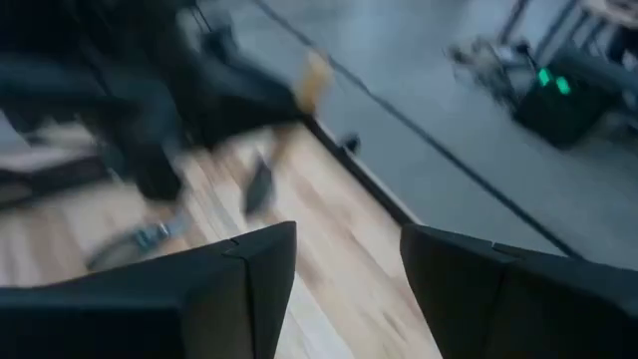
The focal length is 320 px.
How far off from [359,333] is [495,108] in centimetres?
290.4

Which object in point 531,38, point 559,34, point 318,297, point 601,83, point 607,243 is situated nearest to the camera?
point 318,297

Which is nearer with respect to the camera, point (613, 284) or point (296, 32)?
point (613, 284)

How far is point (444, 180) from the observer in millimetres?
2107

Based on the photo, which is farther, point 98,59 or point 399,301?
point 399,301

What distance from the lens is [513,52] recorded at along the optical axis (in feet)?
10.44

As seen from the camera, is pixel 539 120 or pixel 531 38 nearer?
pixel 539 120

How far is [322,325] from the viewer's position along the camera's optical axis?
0.48 meters

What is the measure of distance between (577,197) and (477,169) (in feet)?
2.21

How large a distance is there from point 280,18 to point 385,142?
6.512 ft

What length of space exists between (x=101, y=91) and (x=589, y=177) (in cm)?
297.7

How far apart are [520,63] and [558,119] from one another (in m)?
0.94

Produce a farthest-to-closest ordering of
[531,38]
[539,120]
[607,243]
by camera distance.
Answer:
[531,38] > [539,120] > [607,243]

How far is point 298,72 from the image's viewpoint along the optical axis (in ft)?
8.82

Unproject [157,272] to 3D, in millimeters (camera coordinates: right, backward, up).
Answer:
(-27, -52, -15)

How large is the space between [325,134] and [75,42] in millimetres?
597

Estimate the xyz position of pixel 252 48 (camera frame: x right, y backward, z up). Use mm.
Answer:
(-590, -2837, 1169)

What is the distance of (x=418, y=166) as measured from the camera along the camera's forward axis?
2.17 m

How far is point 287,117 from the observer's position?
8.13 inches

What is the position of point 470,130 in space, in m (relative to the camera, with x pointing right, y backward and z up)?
(1.189, -2.533, 0.400)

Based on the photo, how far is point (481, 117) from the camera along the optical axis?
2.69 metres

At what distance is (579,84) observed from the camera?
2253 mm

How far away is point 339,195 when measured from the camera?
2.173ft
